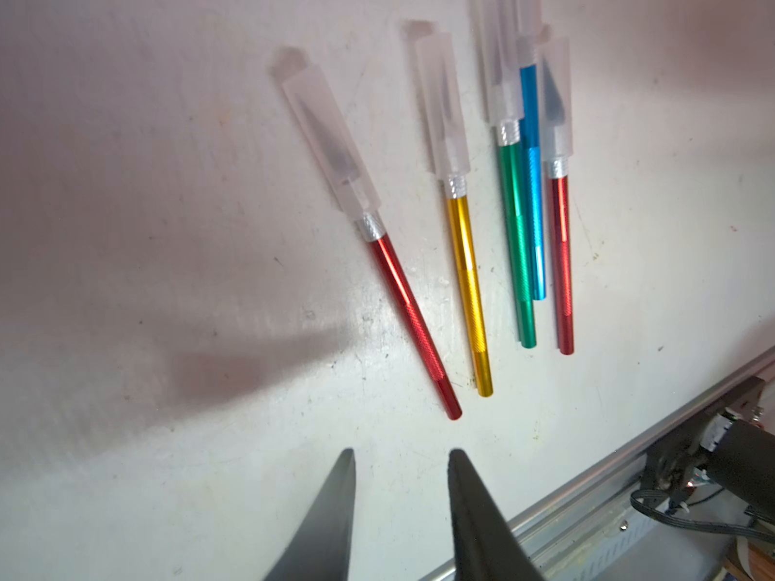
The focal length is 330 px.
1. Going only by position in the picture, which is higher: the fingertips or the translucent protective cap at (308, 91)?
The translucent protective cap at (308, 91) is higher in the picture.
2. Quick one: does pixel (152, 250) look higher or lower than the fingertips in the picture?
Pixel (152, 250) is higher in the picture.
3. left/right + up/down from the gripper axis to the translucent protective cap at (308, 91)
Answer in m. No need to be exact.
You'd move 0.03 m to the left and 0.09 m up.
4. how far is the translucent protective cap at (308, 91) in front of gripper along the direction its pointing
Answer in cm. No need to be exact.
Approx. 5 cm.
